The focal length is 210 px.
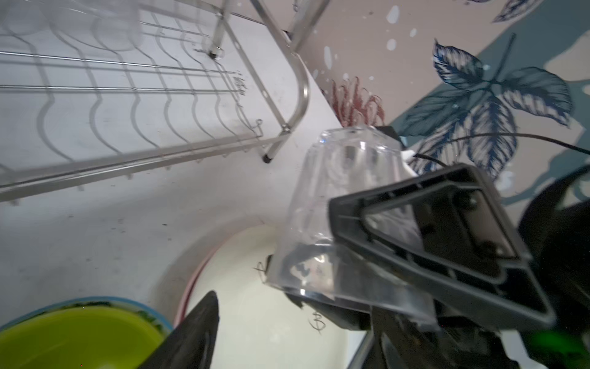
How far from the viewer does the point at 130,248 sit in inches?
8.51

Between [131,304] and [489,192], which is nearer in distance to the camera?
[489,192]

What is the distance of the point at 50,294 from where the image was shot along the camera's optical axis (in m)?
0.174

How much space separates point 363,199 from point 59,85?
35.9 cm

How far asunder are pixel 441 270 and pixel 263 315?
0.218m

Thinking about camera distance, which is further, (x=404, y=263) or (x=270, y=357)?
(x=270, y=357)

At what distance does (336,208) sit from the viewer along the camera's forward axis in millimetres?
81

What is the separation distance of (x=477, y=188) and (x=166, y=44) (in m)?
0.465

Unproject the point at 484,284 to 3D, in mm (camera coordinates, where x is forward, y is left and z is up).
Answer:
(76, -70, -36)

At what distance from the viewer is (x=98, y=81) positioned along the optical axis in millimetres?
269

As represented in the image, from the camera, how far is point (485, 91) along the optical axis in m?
0.438

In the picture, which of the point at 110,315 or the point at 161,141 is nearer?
the point at 110,315

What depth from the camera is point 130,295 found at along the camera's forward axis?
20.1 centimetres

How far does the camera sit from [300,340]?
24.7 centimetres

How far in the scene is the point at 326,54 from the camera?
67.0 centimetres

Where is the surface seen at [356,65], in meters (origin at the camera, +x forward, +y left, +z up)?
(0.610, -0.185, 0.314)

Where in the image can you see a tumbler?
(345, 191)

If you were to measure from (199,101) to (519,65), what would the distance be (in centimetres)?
59.9
